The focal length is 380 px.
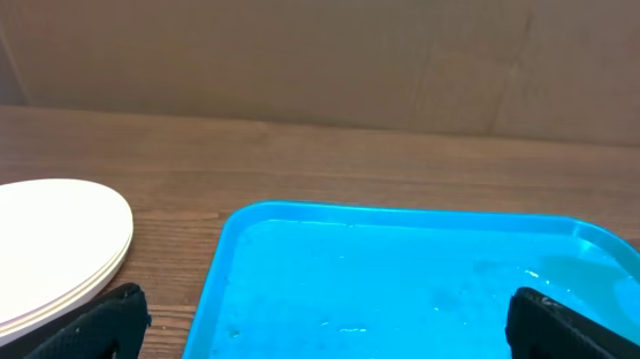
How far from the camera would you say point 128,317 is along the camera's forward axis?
0.09m

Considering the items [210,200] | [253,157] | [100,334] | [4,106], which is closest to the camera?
[100,334]

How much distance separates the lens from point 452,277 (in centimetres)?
33.8

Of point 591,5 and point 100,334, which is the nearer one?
point 100,334

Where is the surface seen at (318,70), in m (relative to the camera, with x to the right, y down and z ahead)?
(-0.003, -0.168, 0.572)

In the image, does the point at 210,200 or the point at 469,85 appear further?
the point at 469,85

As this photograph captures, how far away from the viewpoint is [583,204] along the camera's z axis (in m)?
0.47

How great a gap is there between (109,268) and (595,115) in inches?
29.00

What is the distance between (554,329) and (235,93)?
1.878 ft

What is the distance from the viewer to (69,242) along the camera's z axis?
33.1 centimetres

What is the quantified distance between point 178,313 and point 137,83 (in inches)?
16.90

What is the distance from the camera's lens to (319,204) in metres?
0.40

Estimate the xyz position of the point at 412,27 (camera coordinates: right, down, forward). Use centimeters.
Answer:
(13.5, -22.3, 53.6)

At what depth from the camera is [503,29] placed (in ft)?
1.77

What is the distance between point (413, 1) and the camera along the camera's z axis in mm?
516

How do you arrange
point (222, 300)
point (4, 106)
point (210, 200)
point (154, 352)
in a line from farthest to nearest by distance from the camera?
point (4, 106) → point (210, 200) → point (222, 300) → point (154, 352)

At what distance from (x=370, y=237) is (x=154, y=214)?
0.721 ft

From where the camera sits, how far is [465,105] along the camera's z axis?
1.988 ft

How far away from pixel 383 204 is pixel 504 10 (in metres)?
0.34

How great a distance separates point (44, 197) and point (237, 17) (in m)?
0.33

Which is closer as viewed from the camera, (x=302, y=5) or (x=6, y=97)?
(x=302, y=5)

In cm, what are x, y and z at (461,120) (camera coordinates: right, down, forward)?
(23.7, -10.0, 62.0)

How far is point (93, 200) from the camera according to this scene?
37.7 centimetres
